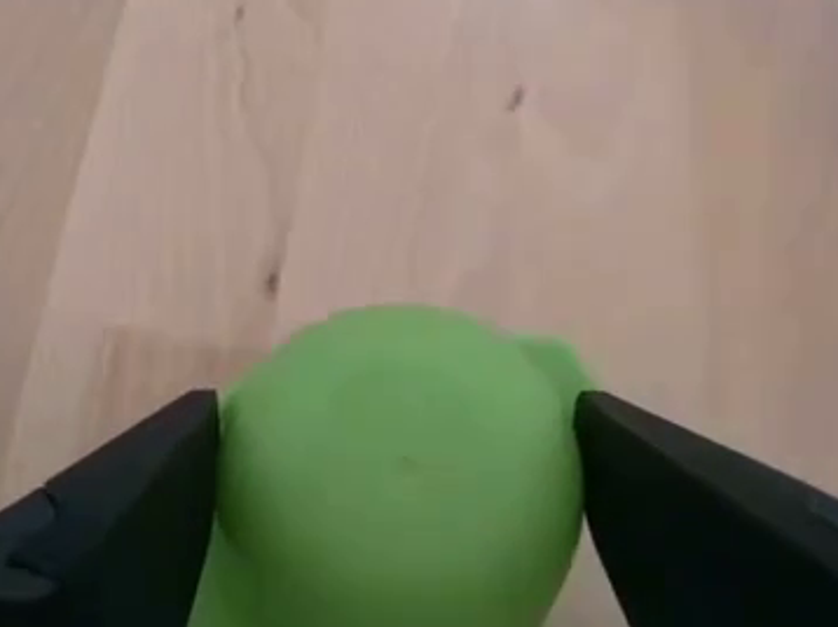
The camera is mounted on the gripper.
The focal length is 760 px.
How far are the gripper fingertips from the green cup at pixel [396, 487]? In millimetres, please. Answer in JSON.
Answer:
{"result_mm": 16}
